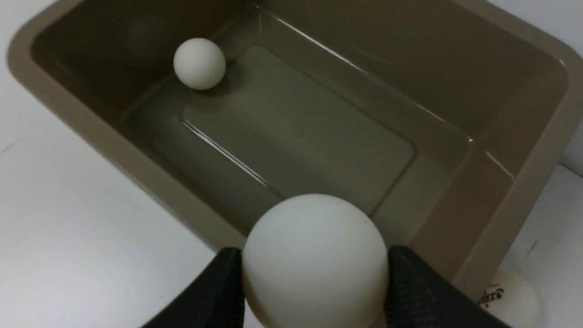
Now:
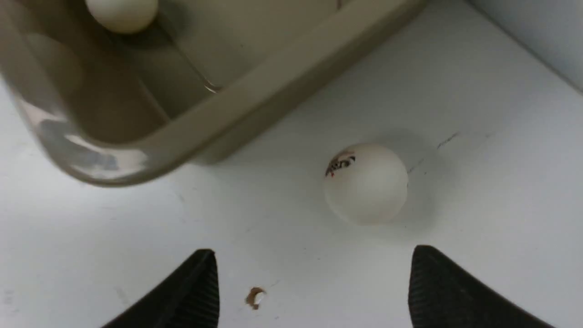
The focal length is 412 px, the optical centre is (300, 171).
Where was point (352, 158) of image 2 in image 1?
[501, 290]
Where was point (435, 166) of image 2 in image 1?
[532, 271]
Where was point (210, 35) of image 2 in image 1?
[313, 189]
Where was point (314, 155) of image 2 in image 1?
hidden
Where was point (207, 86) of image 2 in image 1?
hidden
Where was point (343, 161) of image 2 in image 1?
[494, 294]
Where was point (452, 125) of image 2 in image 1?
[530, 234]
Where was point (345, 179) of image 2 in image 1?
[502, 310]
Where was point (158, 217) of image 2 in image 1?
out of view
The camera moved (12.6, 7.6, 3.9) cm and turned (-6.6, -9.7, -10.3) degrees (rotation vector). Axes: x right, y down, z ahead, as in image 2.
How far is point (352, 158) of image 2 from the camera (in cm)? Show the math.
Match in image 1: (501, 290)
Lens distortion: small
Without the rotation = (501, 290) rotated by (6.6, 9.7, 10.3) degrees = (564, 292)
Shift in x = 564 - 352 = 212 px
Pixels from centre = 564 - 300 = 264 px
Depth = (focal length × move right - pixels from centre × move ahead) / shift = (412 × 12.6 - 264 × 3.9) / 212 = (5191.2 - 1029.6) / 212 = 4161.6 / 212 = 19.6 cm
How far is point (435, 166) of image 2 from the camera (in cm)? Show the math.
Match in image 1: (532, 271)
Lens distortion: small
Without the rotation = (532, 271) rotated by (6.6, 9.7, 10.3) degrees = (605, 280)
Shift in x = 605 - 435 = 170 px
Pixels from centre = 605 - 300 = 305 px
Depth = (focal length × move right - pixels from centre × move ahead) / shift = (412 × 12.6 - 305 × 3.9) / 170 = (5191.2 - 1189.5) / 170 = 4001.7 / 170 = 23.5 cm
